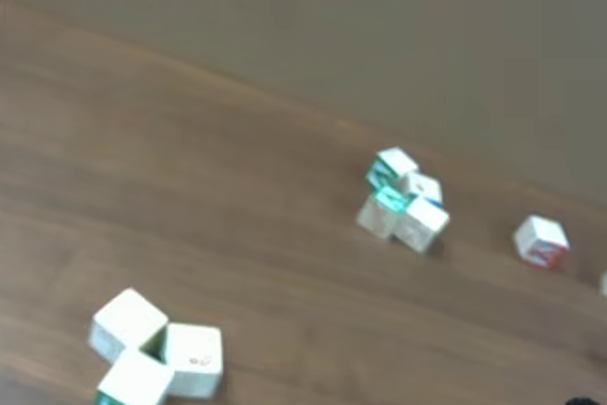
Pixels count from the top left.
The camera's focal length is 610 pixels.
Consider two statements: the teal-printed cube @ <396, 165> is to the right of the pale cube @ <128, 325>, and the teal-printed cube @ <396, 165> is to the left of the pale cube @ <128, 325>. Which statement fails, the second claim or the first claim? The second claim.
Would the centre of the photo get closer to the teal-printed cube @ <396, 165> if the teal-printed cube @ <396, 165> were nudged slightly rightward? No.
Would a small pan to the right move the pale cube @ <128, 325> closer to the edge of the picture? Yes.
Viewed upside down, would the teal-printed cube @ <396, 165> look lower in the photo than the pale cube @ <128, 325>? Yes.
